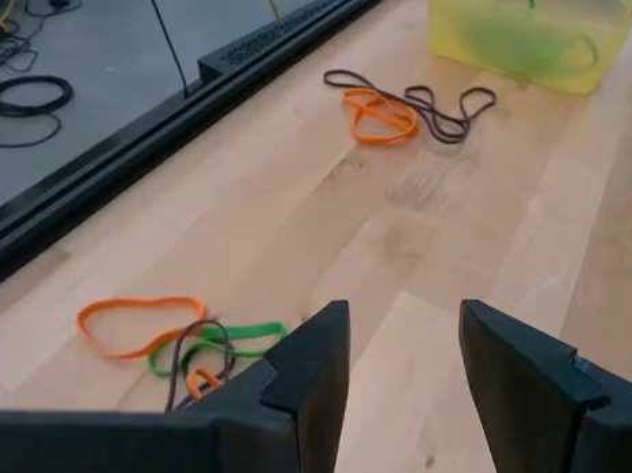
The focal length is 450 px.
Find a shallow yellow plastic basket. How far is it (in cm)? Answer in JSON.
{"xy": [547, 41], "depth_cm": 40.1}
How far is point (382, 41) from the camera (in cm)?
46.4
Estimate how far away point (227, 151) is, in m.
0.346
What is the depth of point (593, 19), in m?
0.403
